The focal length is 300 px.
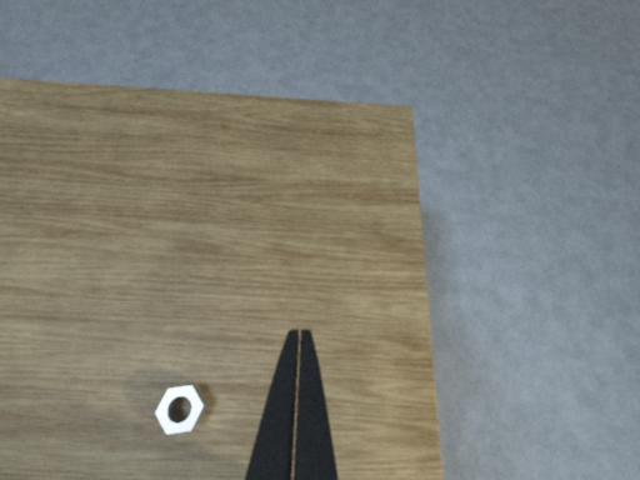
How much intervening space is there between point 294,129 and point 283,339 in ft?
0.970

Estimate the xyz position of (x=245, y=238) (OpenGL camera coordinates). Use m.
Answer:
(-0.094, 0.002, -0.380)

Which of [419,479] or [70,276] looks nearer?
[419,479]

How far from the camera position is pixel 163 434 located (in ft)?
0.986

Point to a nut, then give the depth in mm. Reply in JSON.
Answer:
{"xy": [170, 411], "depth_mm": 298}

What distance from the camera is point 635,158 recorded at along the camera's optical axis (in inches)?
53.94

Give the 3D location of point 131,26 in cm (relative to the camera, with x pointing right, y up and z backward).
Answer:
(-96.2, 109.0, -153.5)

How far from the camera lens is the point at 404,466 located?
0.983 ft

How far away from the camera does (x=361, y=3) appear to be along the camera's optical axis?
1682mm

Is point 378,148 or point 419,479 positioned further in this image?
point 378,148

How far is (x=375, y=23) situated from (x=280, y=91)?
71.0cm

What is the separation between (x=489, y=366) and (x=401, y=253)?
2.935ft

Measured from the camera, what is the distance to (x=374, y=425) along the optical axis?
31.1 centimetres

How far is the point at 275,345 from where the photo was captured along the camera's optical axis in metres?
0.335

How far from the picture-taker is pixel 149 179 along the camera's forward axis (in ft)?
1.325

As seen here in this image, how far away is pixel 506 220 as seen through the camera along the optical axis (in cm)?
122.5

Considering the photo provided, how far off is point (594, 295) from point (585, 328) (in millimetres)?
138
